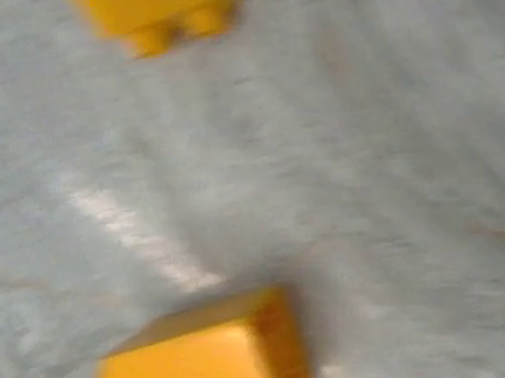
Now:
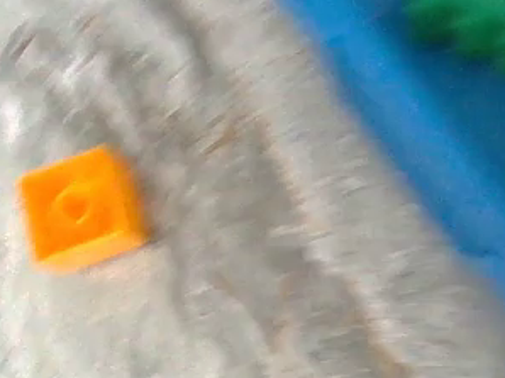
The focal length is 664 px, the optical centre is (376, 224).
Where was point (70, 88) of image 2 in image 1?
out of view
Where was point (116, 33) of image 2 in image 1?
out of view
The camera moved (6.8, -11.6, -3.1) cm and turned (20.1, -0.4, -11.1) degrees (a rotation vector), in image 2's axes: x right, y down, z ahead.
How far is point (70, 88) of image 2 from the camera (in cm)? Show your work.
Same point in image 1: out of view, so can't triangulate
Estimated depth ≈ 25.0 cm
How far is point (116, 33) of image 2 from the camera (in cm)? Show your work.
Same point in image 1: out of view, so can't triangulate
Estimated depth ≈ 25.3 cm
